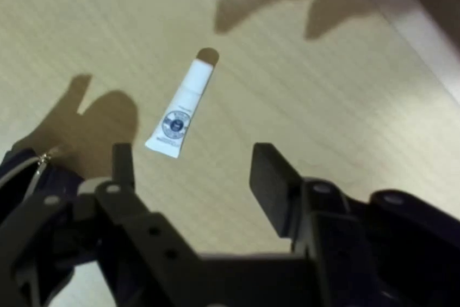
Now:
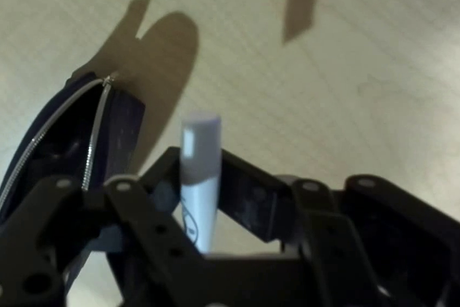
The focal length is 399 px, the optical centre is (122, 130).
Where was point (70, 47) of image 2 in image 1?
[11, 119]
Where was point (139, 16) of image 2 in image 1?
[81, 92]
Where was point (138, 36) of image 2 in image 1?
[80, 112]
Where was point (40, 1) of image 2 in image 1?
out of view
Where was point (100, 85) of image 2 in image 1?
[36, 164]
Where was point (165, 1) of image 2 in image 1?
[106, 79]
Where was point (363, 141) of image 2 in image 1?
hidden
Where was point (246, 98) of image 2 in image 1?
[184, 176]
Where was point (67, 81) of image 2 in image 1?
[6, 153]
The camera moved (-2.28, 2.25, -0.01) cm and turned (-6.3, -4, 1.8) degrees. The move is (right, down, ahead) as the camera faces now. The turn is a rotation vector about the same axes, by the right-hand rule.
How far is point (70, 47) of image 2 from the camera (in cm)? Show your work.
In image 1: (11, 119)
Lens distortion: small
Corrected for the turn = (11, 119) rotated by (6.3, 4, -1.8) degrees = (39, 78)
Shift in x = 39 - 70 = -31 px
Pixels from centre = 39 - 122 = -83 px
Depth = (focal length * move right - pixels from centre * move ahead) / shift = (399 * (-2.28) - (-83) * (-0.01)) / (-31) = (-909.72 - 0.83) / (-31) = -910.55 / (-31) = 29.4 cm
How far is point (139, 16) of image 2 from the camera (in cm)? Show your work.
In image 1: (81, 92)
Lens distortion: small
Corrected for the turn = (81, 92) rotated by (6.3, 4, -1.8) degrees = (107, 48)
Shift in x = 107 - 139 = -32 px
Pixels from centre = 107 - 122 = -15 px
Depth = (focal length * move right - pixels from centre * move ahead) / shift = (399 * (-2.28) - (-15) * (-0.01)) / (-32) = (-909.72 - 0.15) / (-32) = -909.87 / (-32) = 28.4 cm
